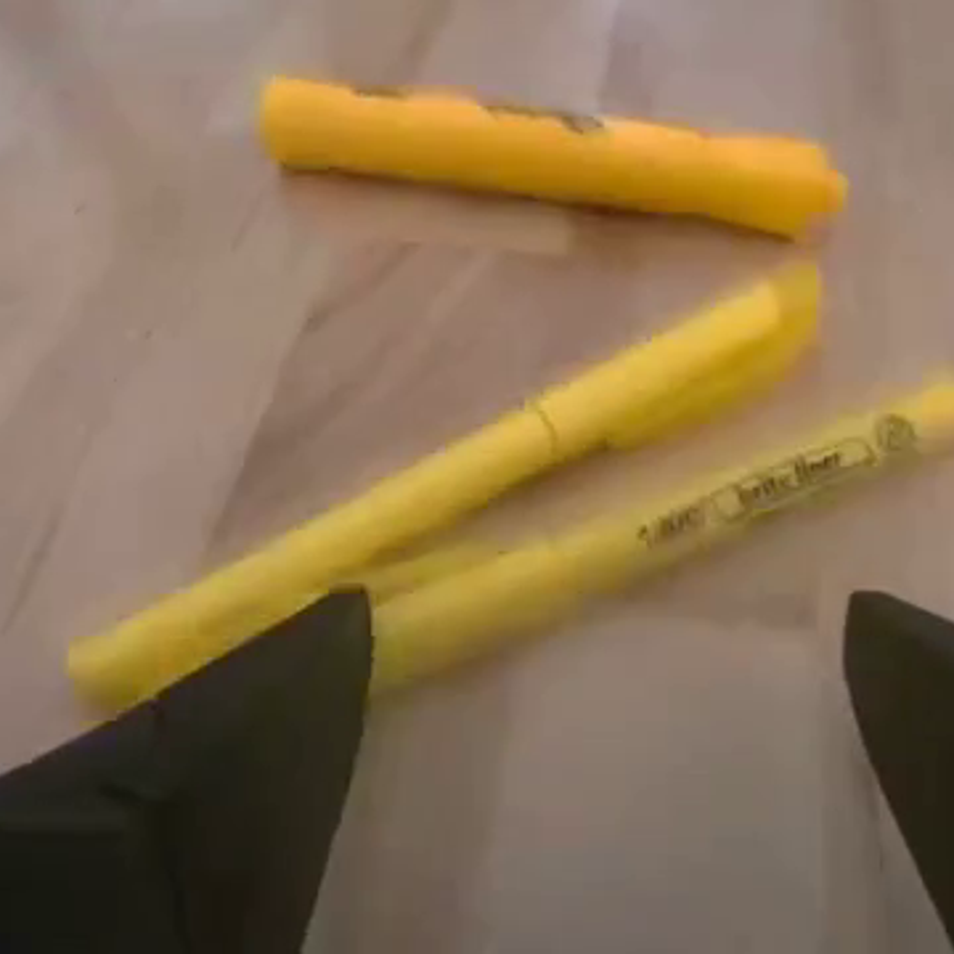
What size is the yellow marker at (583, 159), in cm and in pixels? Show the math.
Actual size: about 11.2 cm
Endpoints: (257, 117), (843, 194)
Size in the image = sqrt((843 - 257)^2 + (194 - 117)^2) = 591 px
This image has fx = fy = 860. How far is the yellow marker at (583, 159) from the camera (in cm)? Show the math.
Depth = focal length * actual size / size in the image = 860 * 11.2 / 591 = 16.3 cm
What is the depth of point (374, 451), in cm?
13.3
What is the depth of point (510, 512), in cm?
12.7
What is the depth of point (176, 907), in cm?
6.0
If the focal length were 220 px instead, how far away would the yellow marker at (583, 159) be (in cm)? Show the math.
Depth = focal length * actual size / size in the image = 220 * 11.2 / 591 = 4.2 cm
